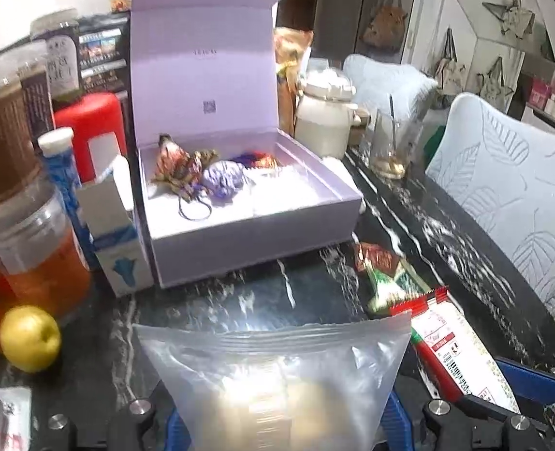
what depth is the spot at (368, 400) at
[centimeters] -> Around 7.8 centimeters
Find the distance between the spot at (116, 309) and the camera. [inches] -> Around 9.2 inches
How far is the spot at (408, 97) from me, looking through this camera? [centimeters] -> Around 64.6 centimeters
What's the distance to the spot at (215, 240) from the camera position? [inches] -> Around 10.2 inches
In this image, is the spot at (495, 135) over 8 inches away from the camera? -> Yes
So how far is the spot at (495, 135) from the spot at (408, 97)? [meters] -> Around 0.253 meters
